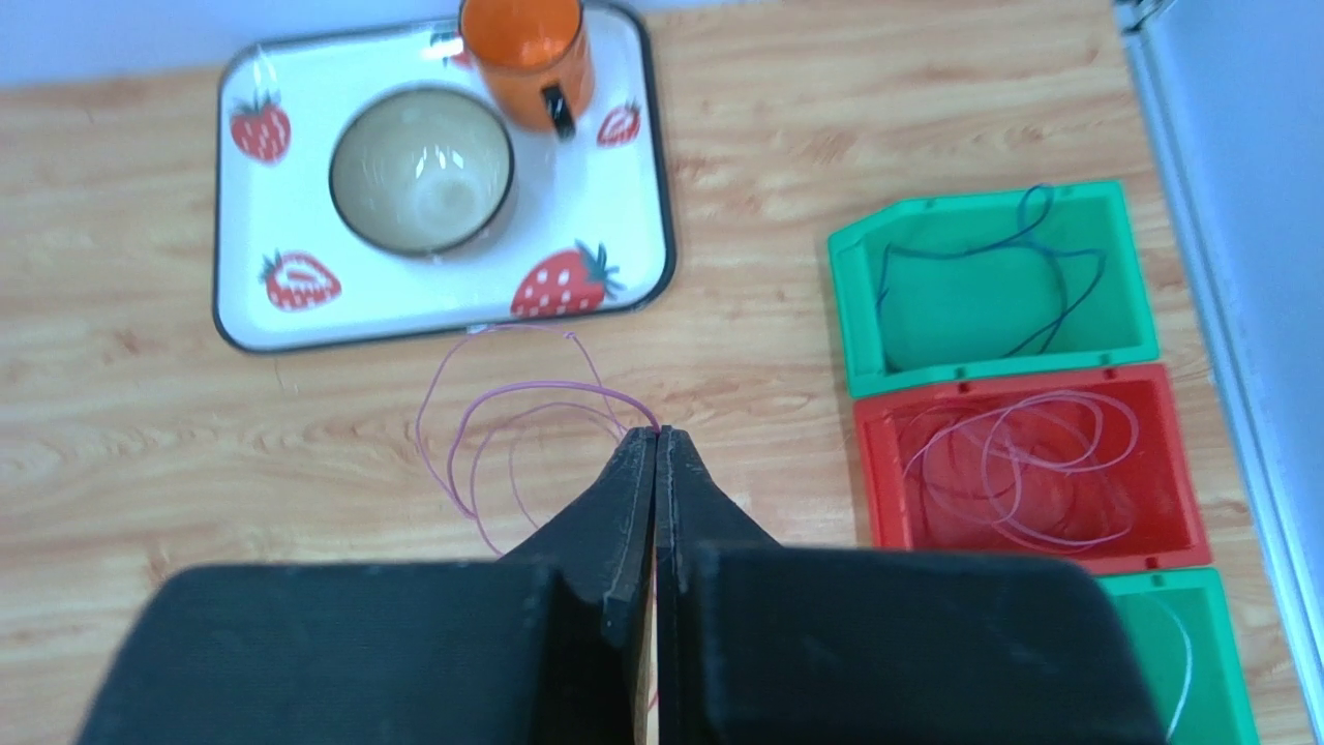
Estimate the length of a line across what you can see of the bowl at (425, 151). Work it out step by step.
Real size ≈ 12.0 cm
Edge pixels: (422, 88), (422, 256)
Size in pixels = 256 − 88 = 168 px
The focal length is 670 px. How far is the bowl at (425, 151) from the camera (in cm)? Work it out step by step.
Distance from the camera = focal length × real size ÷ size in pixels = 670 × 12.0 ÷ 168 = 47.9 cm
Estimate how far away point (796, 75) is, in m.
0.539
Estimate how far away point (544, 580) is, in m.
0.038
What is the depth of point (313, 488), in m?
0.490
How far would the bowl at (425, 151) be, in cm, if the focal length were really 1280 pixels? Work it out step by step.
Distance from the camera = focal length × real size ÷ size in pixels = 1280 × 12.0 ÷ 168 = 91.4 cm
